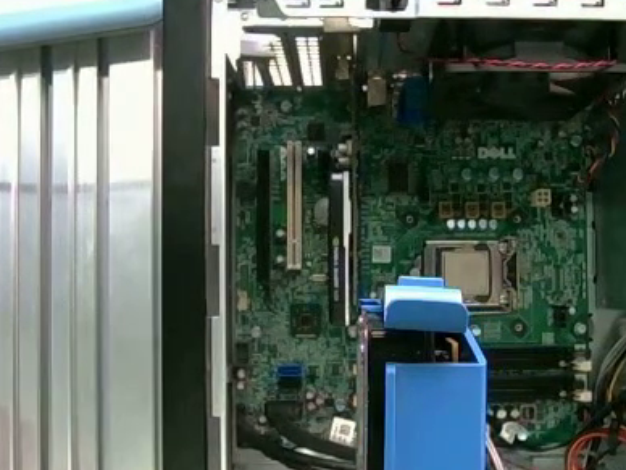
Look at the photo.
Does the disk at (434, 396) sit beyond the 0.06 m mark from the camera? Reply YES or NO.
YES

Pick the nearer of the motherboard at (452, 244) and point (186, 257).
point (186, 257)

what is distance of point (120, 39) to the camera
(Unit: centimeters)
47.5

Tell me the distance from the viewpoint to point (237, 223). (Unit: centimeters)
44.2

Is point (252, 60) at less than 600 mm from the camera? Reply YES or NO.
YES

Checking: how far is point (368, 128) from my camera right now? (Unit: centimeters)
44.4

